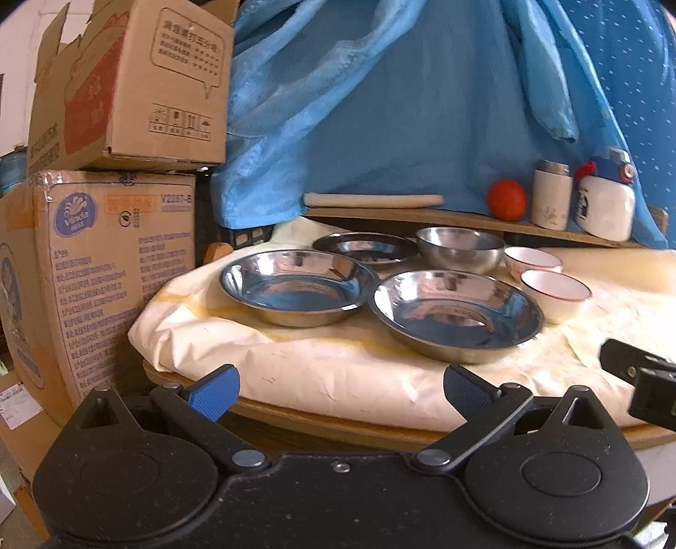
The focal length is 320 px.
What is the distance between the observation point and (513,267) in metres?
0.38

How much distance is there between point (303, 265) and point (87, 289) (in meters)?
0.23

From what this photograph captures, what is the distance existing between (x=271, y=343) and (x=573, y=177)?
1.849 ft

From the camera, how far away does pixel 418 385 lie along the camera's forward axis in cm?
19.1

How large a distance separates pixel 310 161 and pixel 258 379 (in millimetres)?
406

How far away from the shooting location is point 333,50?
298 millimetres

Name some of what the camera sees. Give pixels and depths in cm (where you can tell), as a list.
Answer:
- deep steel bowl (461, 249)
- smaller steel plate (366, 249): 49.1 cm
- paper-covered table (321, 372): 20.6 cm

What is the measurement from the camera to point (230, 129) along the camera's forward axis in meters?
0.33

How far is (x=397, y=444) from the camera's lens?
0.18 metres

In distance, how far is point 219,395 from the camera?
0.11m

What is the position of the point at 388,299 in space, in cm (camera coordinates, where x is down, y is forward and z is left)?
(0.8, 28.2, -4.2)

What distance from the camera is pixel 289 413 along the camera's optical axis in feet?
0.64

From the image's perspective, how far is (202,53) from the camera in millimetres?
251

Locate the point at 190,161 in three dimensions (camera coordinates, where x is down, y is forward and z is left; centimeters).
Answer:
(-13.8, 28.9, 16.0)

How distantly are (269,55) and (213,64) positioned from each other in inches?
2.99

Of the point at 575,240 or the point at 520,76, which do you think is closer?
the point at 520,76

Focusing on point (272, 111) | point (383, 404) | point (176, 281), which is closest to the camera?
point (383, 404)

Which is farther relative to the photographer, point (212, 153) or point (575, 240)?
point (575, 240)
